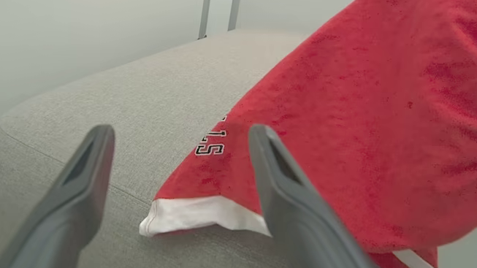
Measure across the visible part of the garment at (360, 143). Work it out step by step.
Real size ≈ 14.3 cm
Edge pixels: (273, 68), (465, 233)
Size in the image = √((465 − 273)² + (233 − 68)²) = 253 px
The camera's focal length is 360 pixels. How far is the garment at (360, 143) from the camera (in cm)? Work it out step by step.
Distance = focal length × real size / size in the image = 360 × 14.3 / 253 = 20.3 cm
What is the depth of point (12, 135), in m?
0.439
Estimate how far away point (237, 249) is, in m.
0.307
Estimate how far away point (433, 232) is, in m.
0.178
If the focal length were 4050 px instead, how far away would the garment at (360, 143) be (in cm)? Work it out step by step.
Distance = focal length × real size / size in the image = 4050 × 14.3 / 253 = 228.9 cm
